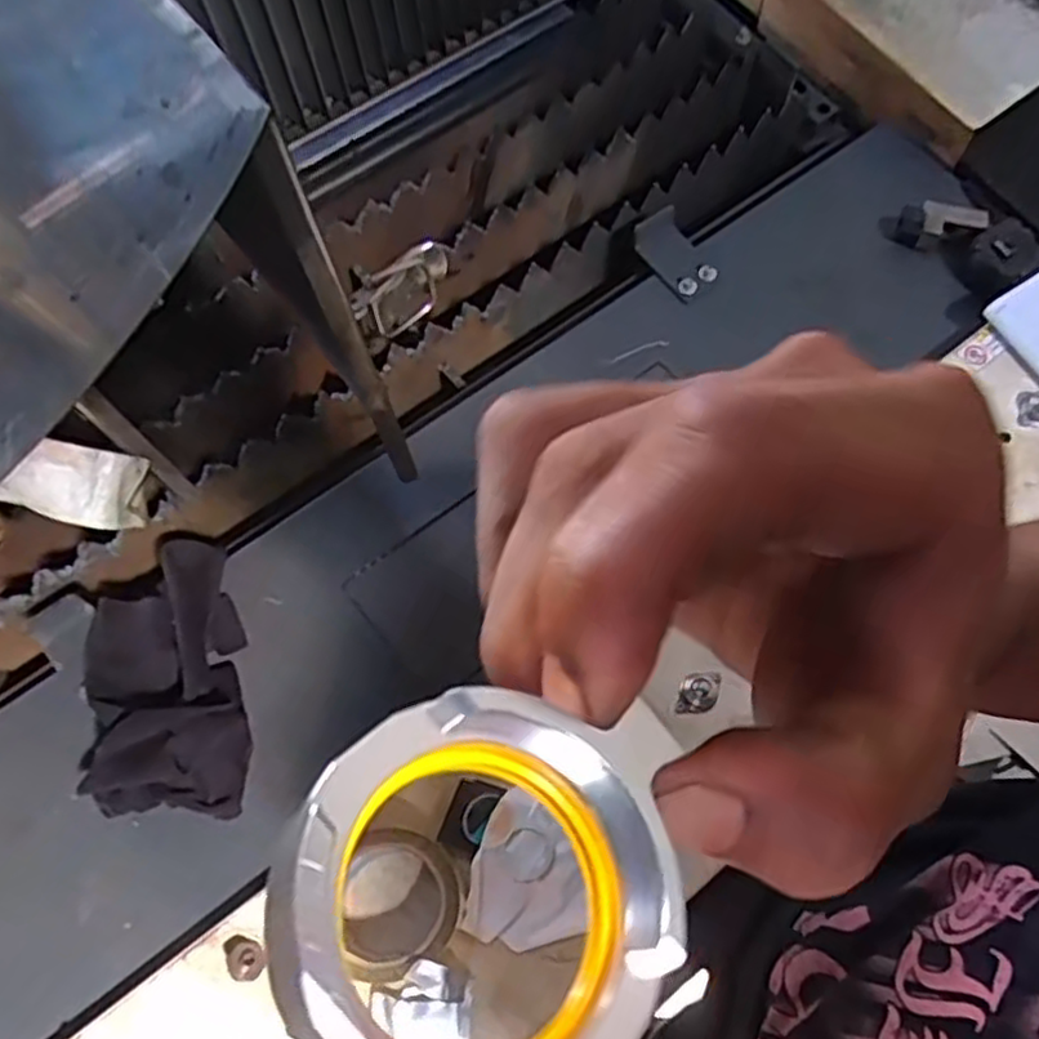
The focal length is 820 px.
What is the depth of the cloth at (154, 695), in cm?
65.2
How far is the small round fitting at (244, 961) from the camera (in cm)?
58.9
